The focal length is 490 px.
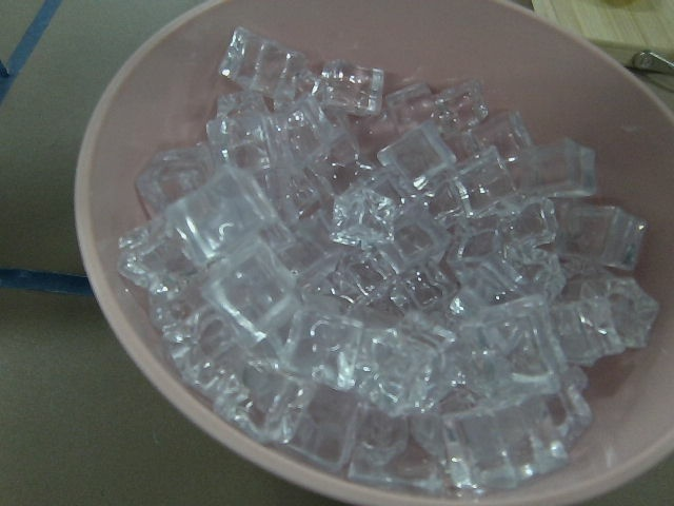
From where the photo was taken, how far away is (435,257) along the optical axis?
0.20m

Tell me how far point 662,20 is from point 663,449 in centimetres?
38.2

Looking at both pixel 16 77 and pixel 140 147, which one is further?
pixel 16 77

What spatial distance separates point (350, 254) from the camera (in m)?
0.20

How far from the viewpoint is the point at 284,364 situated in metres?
0.15

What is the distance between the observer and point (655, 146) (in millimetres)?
185

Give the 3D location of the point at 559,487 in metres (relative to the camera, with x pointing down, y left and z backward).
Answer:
(0.051, -0.049, -0.109)

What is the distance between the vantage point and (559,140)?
0.21 meters

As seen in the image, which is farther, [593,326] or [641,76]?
[641,76]

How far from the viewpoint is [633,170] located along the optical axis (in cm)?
19.4

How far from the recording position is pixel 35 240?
0.23 m

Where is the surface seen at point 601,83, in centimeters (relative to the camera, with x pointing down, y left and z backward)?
(-7.0, -10.8, -19.9)

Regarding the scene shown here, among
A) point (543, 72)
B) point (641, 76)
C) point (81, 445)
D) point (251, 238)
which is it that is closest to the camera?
point (251, 238)

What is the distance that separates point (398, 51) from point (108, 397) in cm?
19.7

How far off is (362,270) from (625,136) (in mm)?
118

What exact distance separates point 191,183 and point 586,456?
14.8cm

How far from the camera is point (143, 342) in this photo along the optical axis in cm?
11.4

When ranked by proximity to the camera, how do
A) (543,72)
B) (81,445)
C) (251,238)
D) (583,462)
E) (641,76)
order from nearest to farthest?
(583,462)
(251,238)
(81,445)
(543,72)
(641,76)

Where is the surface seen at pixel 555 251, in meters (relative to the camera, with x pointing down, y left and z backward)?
(-0.002, -0.088, -0.198)

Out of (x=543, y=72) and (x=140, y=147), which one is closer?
(x=140, y=147)

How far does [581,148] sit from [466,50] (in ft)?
0.22

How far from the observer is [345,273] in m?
0.20

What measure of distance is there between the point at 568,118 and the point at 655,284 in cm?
8.0
